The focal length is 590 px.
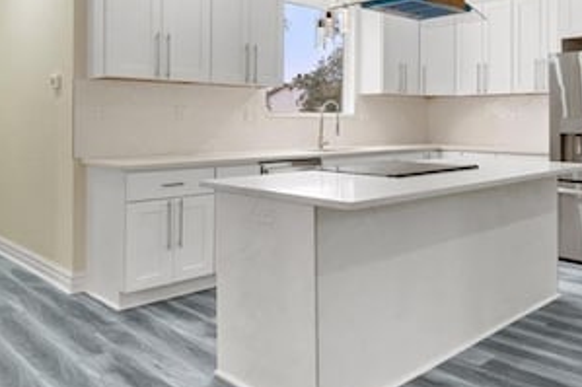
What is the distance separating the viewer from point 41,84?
4.71m

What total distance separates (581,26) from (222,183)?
3.60 metres

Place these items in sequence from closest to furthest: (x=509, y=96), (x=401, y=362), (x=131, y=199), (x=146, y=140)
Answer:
(x=401, y=362) → (x=131, y=199) → (x=146, y=140) → (x=509, y=96)

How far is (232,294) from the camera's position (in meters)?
2.83

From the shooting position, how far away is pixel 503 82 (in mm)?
5456

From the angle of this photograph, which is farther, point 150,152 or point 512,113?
point 512,113

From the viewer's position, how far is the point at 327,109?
5.70 metres

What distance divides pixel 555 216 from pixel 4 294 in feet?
12.1

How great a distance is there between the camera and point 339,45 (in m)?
5.78

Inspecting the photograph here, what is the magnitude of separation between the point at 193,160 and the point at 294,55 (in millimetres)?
1847

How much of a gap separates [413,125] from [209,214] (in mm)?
3154

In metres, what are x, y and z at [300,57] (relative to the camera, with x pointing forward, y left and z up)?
(5.48, -0.10, 1.29)

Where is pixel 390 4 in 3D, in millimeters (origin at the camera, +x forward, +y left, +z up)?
(3013, -528, 1007)

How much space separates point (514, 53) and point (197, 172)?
3.22 metres

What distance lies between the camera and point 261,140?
525 cm

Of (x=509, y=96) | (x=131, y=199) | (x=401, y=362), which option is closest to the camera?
(x=401, y=362)

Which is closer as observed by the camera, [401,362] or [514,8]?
[401,362]

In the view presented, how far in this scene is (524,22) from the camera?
205 inches

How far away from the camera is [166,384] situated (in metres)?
2.90

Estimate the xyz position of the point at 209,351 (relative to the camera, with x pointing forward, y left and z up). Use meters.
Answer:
(3.26, 0.39, -0.78)

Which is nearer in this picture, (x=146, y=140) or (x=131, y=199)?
(x=131, y=199)

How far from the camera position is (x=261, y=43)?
4701mm

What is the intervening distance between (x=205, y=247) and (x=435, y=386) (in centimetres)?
202
